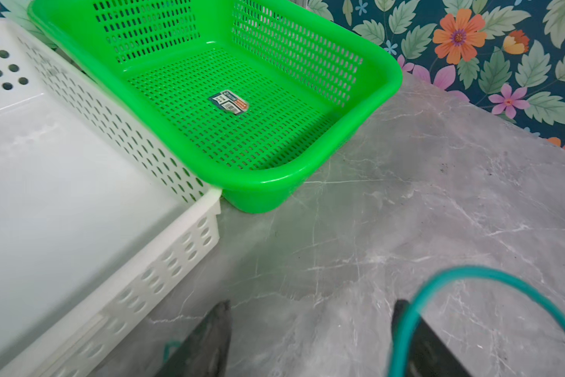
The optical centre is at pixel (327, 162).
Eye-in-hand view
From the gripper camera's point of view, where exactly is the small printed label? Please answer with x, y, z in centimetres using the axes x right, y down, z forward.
(-12.9, -8.9, 37.2)
